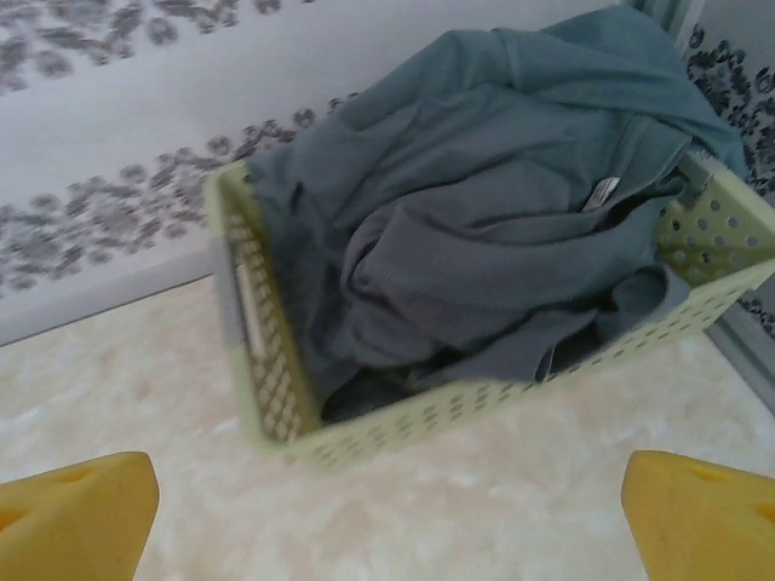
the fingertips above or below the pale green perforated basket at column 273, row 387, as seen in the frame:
below
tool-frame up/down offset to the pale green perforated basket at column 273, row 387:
down: 3.3 inches
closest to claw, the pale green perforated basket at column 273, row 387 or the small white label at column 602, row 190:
the pale green perforated basket
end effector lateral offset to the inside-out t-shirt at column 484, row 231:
right: 1.9 inches
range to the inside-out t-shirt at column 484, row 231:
9.2 inches
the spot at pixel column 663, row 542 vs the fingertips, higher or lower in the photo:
lower
